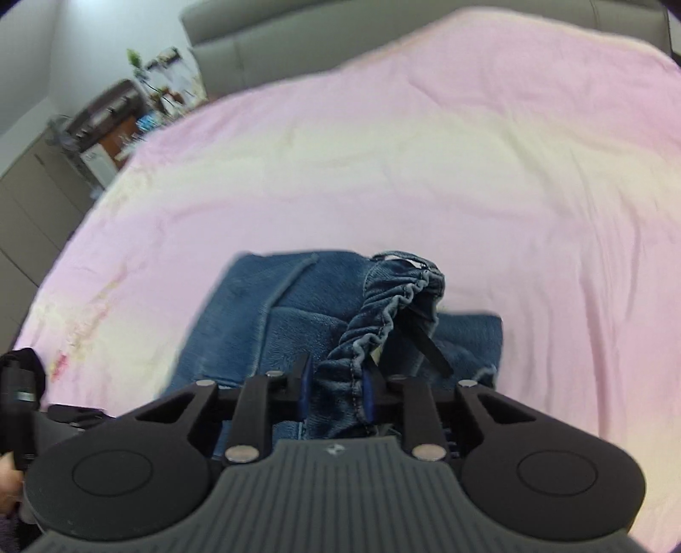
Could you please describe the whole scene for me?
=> A black and grey gripper is in front of a piece of folded blue denim clothing lying on a bed. The bed has a cover in soft bands of pink and pale yellow, with a grey headboard behind it. At the upper left, blurry items and a bit of greenery can be seen near a pale wall.
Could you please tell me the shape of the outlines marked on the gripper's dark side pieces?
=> Round, like ovals.
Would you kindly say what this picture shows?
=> It shows a robotic-style gripper at a folded blue denim garment on a pink and pale yellow bed cover.
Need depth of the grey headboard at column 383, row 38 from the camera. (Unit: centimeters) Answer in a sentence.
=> The estimated depth of the grey headboard at column 383, row 38 from the camera is 76 cm.
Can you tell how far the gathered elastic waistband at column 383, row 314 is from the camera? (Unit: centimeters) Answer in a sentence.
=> The camera sees the gathered elastic waistband at column 383, row 314 at a depth of 14 cm.
